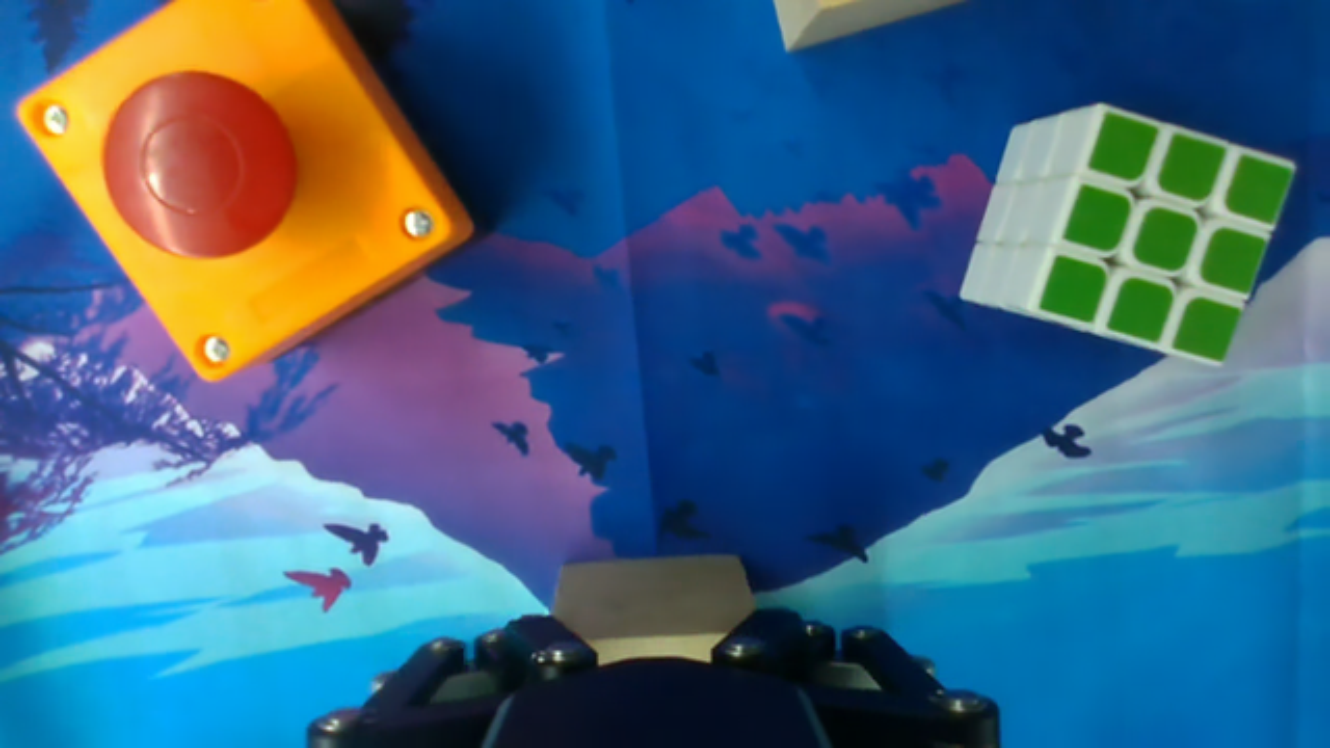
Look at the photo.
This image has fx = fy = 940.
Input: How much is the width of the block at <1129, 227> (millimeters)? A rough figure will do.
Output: 74
